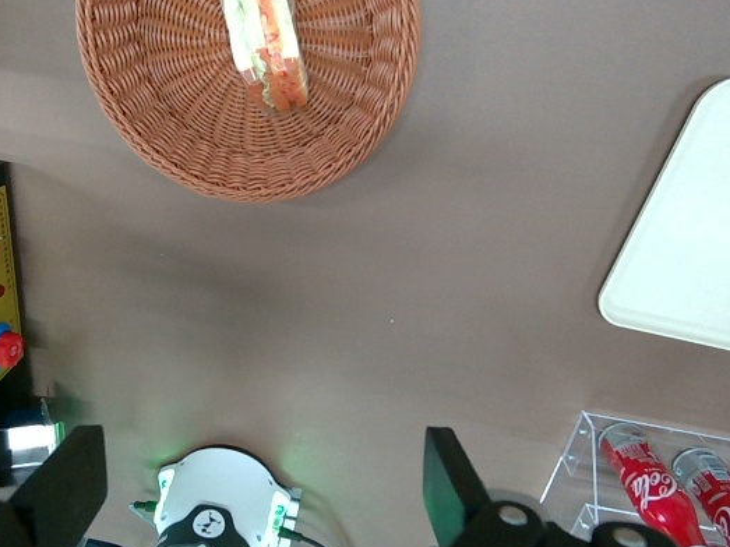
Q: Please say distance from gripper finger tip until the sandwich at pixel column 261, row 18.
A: Around 336 millimeters, I'd say.
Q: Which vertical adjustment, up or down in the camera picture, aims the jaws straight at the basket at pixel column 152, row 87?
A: Up, toward the basket at pixel column 152, row 87.
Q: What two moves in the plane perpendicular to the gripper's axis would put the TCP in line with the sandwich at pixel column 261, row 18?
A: Shift 22 millimeters left and 191 millimeters up.
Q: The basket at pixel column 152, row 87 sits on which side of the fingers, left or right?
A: For the basket at pixel column 152, row 87, it's left.
